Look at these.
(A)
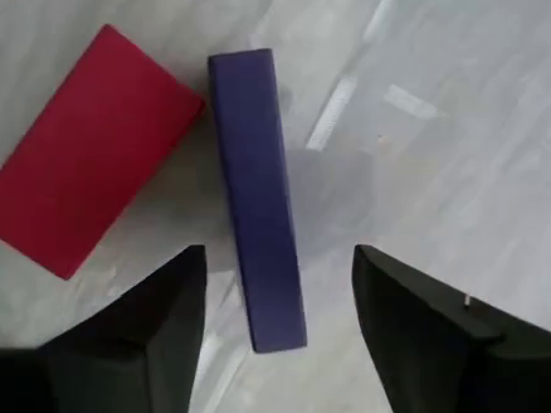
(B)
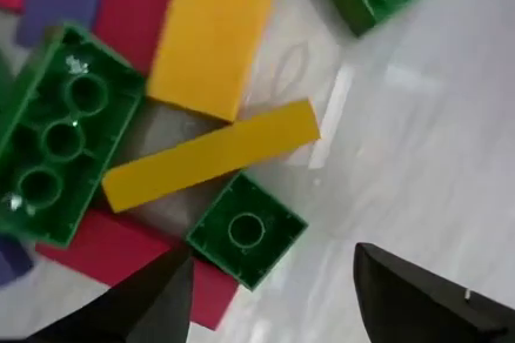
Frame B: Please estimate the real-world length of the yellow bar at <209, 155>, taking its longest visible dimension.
7.6 centimeters
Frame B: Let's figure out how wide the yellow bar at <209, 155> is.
1.5 centimeters
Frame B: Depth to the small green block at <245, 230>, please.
14.0 centimeters
